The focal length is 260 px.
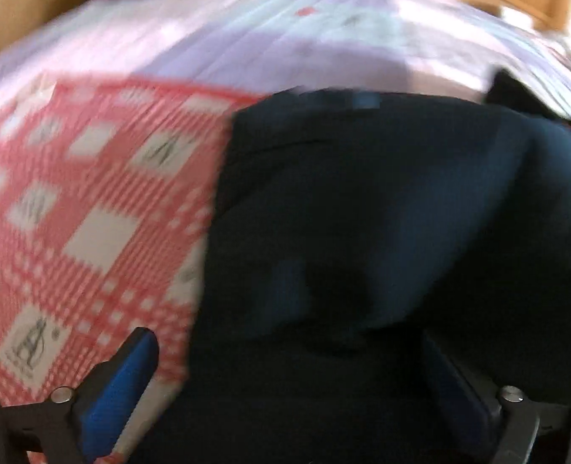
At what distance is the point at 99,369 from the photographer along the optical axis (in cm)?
6.7

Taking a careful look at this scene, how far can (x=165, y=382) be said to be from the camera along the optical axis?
0.12 m

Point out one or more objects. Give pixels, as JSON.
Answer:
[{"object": "red-and-white checked blanket", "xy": [58, 211]}]

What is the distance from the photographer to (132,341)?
8.5 cm

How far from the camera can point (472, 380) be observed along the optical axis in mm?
60

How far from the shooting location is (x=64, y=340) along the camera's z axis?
11.9 cm

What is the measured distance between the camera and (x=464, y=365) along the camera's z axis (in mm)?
68

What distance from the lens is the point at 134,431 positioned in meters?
0.10
